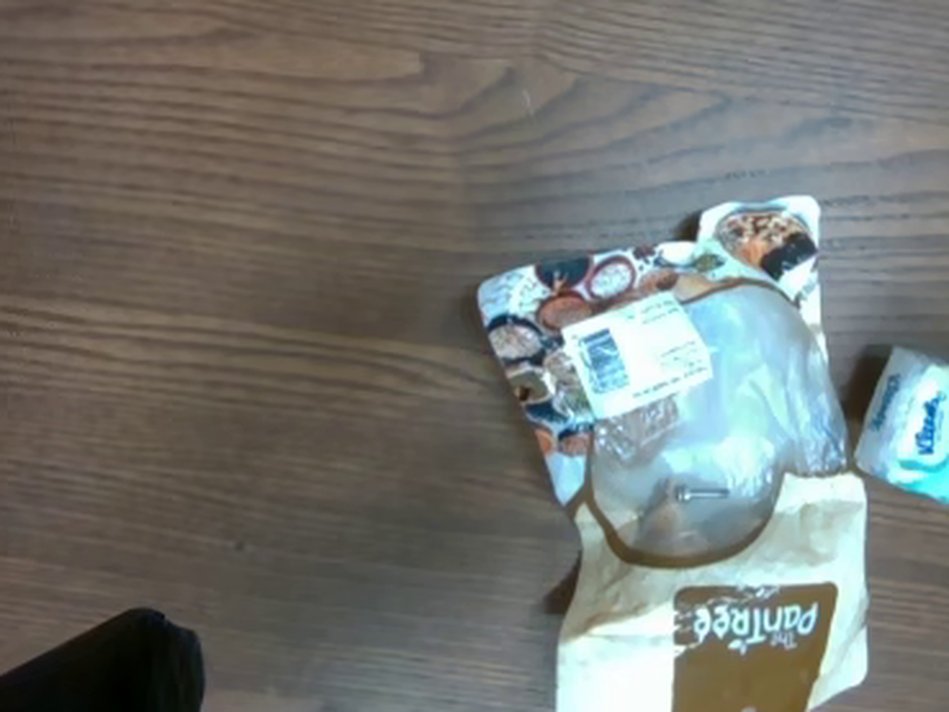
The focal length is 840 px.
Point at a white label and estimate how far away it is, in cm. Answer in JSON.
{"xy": [639, 350], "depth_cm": 31.7}
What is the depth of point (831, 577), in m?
0.335
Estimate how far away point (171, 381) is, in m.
0.358
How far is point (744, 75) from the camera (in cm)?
36.2
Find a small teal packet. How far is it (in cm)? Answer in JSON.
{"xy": [947, 443], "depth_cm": 33.2}
